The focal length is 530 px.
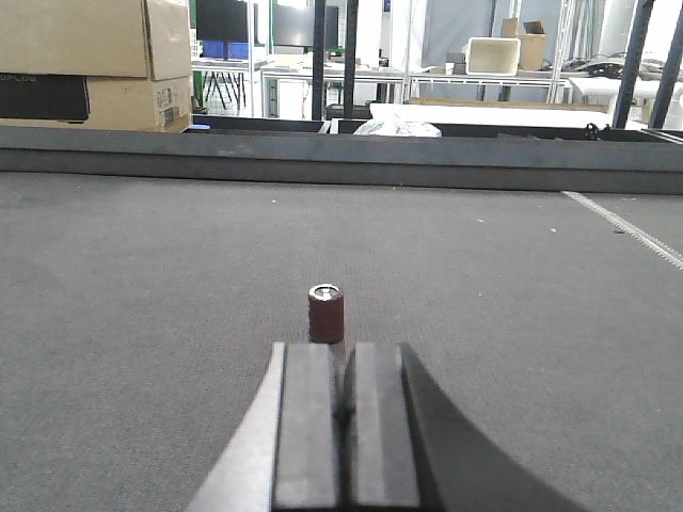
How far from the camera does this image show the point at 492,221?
2.460 feet

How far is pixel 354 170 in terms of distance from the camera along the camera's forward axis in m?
0.909

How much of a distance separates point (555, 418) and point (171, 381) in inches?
10.65

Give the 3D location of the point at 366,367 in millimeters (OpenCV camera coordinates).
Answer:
(4, 25, 103)

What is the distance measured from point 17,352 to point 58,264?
0.566ft

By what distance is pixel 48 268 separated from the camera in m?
0.559

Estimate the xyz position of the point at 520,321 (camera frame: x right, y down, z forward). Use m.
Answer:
(0.160, 0.076, 0.483)

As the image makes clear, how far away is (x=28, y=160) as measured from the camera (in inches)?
35.60

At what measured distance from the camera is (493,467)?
0.253 ft

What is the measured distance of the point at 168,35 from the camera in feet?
3.237

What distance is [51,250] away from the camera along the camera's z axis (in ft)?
1.981

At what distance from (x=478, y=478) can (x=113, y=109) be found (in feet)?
3.186

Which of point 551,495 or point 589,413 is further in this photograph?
point 589,413

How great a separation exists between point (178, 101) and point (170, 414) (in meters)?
0.870

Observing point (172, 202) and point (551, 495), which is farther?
point (172, 202)

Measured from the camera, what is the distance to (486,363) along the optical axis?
0.420 m

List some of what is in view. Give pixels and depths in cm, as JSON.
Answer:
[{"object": "capacitor", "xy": [326, 312], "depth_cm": 42.2}]
